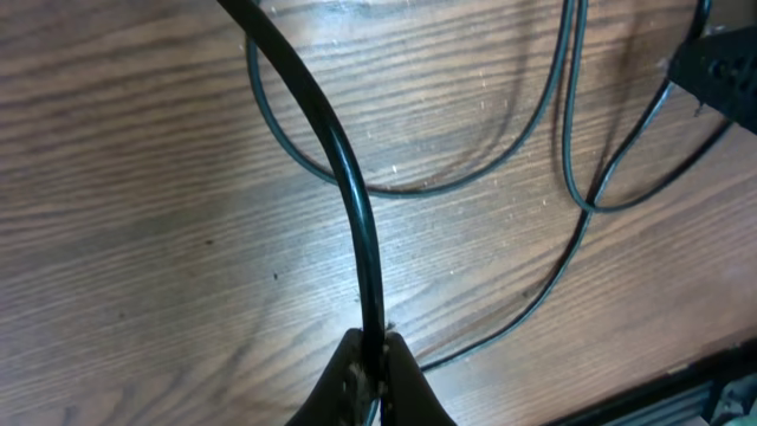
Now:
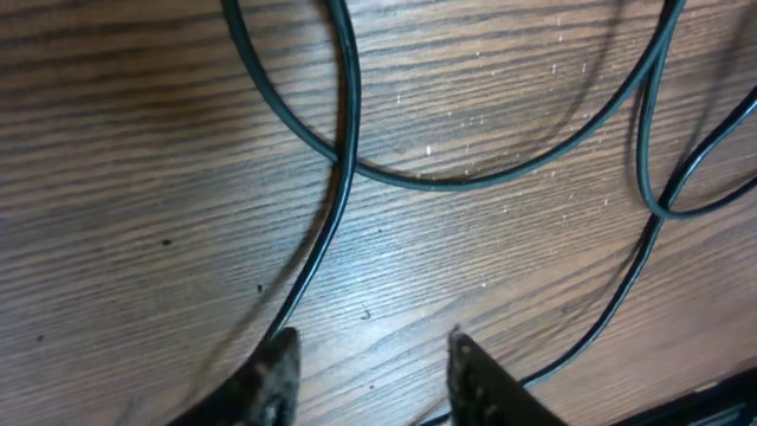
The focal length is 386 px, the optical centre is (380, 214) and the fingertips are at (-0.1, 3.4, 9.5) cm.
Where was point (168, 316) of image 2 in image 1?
[210, 299]
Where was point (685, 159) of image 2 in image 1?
[604, 165]
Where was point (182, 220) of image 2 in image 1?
[220, 226]
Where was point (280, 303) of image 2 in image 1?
[292, 288]
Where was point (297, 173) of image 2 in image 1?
[299, 189]
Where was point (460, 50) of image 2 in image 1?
[410, 98]
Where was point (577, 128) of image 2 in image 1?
[507, 147]
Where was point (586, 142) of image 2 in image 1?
[518, 157]
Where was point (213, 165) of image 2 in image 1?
[241, 186]
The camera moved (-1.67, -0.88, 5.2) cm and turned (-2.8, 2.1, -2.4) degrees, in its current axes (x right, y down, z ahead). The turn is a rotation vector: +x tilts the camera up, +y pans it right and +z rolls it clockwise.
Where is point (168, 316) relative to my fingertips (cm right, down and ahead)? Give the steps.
In image 1: (210, 299)
Lens distortion: small
With the camera's turn undone = (210, 299) rotated by (2.8, -2.1, 2.4) degrees = (191, 273)
Shift in y = 273 - 316 = -43 px
Pixels from centre = 273 - 214 = 59 px
Depth = (focal length * move down - pixels from centre * move ahead) / shift = (386 * (-0.88) - 59 * 5.2) / (-43) = (-339.68 - 306.8) / (-43) = -646.48 / (-43) = 15.0 cm
Right of the camera = (x - centre x) * depth / focal length = (168 - 380) * 15.0 / 386 = -8.2 cm
Down from the camera = (y - centre y) * depth / focal length = (316 - 214) * 15.0 / 386 = 4.0 cm
Offset = (right, down, depth) - fingertips = (-8.2, 4.0, 15.0) - (-0.1, 3.4, 9.5) = (-8.1, 0.6, 5.5) cm
Is that point where the fingertips would close? no
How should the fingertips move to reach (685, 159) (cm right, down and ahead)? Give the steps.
In image 1: (604, 165)
Lens distortion: small
With the camera's turn undone = (604, 165) rotated by (2.8, -2.1, 2.4) degrees = (589, 156)
Shift in x = 589 - 685 = -96 px
Pixels from centre = 589 - 380 = 209 px
Depth = (focal length * move right - pixels from centre * move ahead) / shift = (386 * (-1.67) - 209 * 5.2) / (-96) = (-644.62 - 1086.8) / (-96) = -1731.42 / (-96) = 18.0 cm
Right of the camera ≈ 14.4 cm
Down from the camera ≈ -2.6 cm
Offset = (right, down, depth) - fingertips = (14.4, -2.6, 18.0) - (-0.1, 3.4, 9.5) = (14.5, -6.0, 8.5) cm
Is that point where the fingertips would close? no
